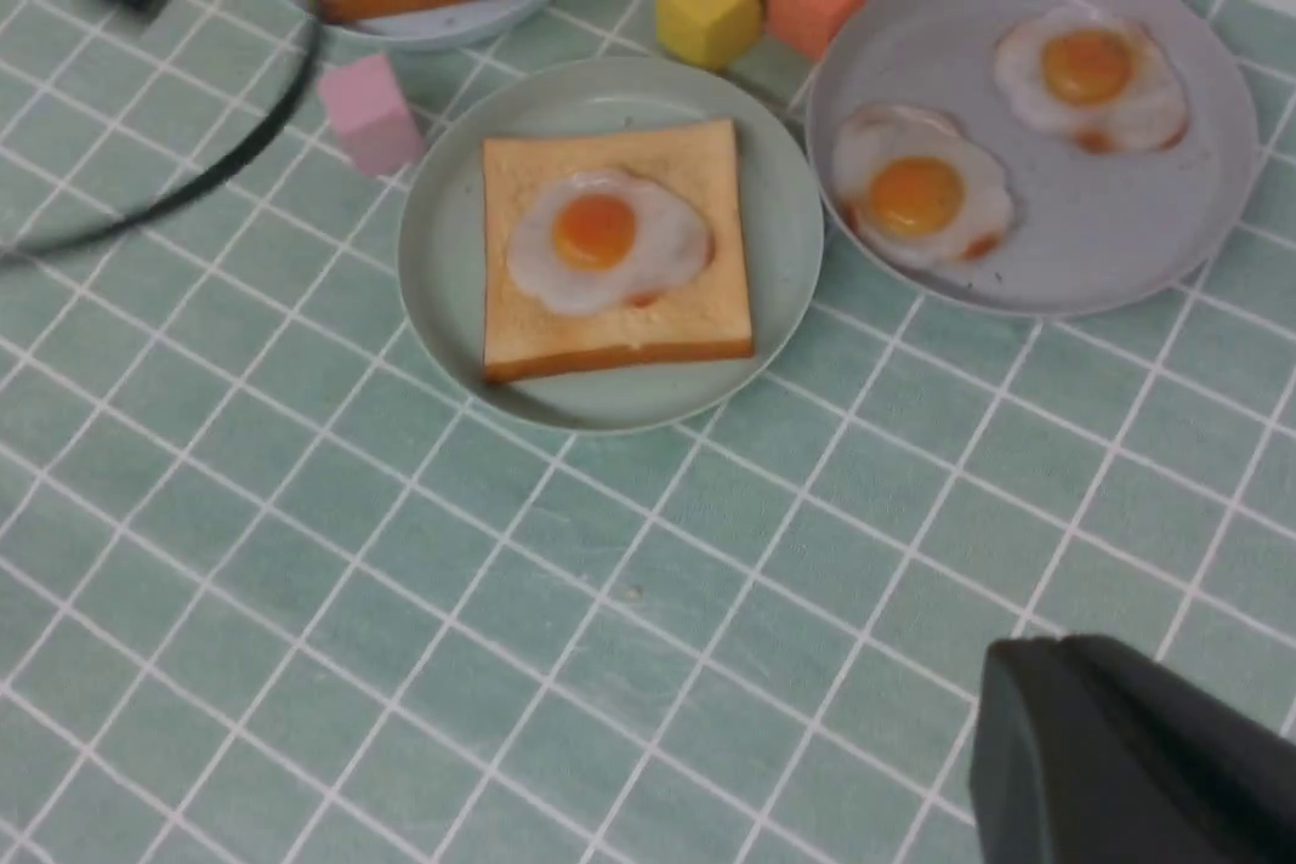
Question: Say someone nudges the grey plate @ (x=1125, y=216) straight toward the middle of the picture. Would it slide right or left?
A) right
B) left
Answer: B

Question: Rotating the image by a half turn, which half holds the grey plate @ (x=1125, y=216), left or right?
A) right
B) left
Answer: B

